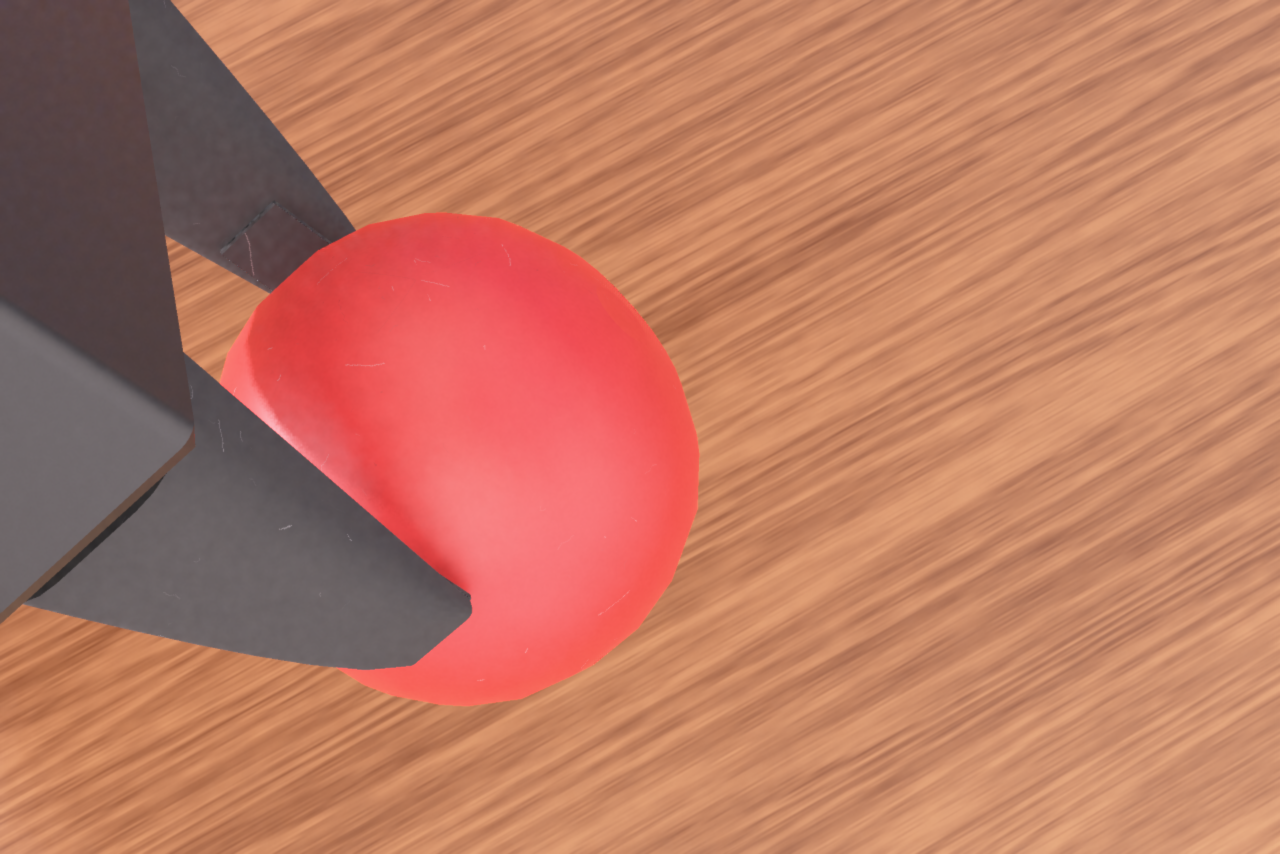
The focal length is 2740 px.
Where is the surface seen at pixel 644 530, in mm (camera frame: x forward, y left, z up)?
(392, -1, -15)

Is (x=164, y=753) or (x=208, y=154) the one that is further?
(x=164, y=753)

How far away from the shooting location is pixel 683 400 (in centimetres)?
40.8

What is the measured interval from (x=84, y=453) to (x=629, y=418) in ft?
0.36

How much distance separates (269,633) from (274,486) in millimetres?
24

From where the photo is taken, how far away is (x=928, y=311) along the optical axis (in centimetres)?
132.5

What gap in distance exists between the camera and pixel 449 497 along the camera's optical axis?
14.86 inches

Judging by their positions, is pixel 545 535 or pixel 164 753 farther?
pixel 164 753

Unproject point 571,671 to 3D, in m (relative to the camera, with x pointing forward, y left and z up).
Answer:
(0.404, 0.010, -0.036)

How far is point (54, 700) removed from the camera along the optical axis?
1.28 m

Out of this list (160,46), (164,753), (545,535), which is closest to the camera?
(545,535)

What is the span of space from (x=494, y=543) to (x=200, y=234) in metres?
0.08

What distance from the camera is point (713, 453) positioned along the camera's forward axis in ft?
4.28

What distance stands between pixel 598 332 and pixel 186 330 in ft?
3.17

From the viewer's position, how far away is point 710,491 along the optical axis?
1299mm

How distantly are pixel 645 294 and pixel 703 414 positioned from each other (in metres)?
0.07

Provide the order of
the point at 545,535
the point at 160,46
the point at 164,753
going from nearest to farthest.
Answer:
the point at 545,535
the point at 160,46
the point at 164,753

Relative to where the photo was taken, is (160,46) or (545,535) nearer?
(545,535)

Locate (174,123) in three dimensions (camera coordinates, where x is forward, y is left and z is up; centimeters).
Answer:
(41.2, 7.0, 4.6)

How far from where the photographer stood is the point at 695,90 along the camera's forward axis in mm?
1367

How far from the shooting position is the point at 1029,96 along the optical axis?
136.1 cm

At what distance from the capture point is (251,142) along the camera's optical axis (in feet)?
1.38

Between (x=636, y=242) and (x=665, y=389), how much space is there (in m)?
0.94
